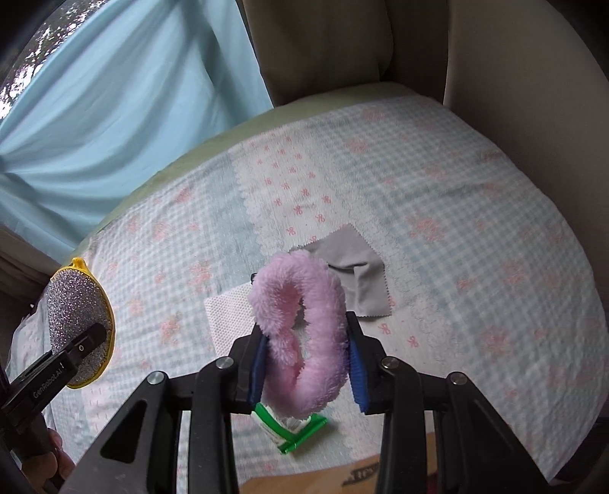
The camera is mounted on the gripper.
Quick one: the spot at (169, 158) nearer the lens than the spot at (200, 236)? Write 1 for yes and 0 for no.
0
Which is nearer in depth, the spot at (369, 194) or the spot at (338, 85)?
The closer one is the spot at (369, 194).
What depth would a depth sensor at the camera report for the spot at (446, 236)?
Estimated at 28.5 cm.
